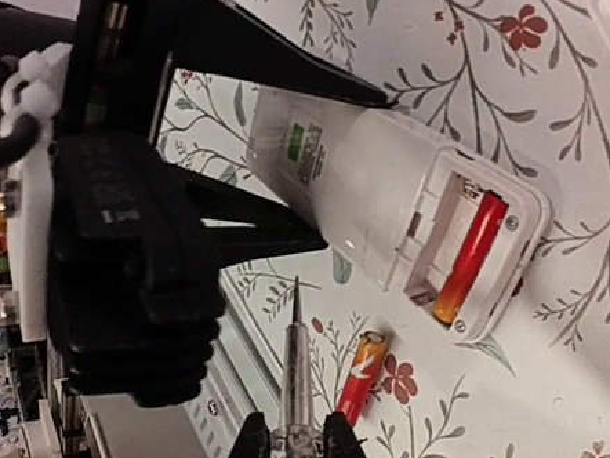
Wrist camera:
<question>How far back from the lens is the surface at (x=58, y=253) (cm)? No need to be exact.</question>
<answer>6 cm or so.</answer>
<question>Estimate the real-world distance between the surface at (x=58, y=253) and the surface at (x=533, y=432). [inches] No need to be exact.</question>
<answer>About 6 in, straight-line.</answer>
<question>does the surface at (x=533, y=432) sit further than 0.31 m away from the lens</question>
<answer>no</answer>
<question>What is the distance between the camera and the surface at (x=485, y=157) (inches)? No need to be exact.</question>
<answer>Its depth is about 5 in.</answer>
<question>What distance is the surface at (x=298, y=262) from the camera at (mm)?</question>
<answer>217 mm.</answer>
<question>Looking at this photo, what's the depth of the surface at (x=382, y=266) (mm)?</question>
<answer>Looks like 156 mm.</answer>
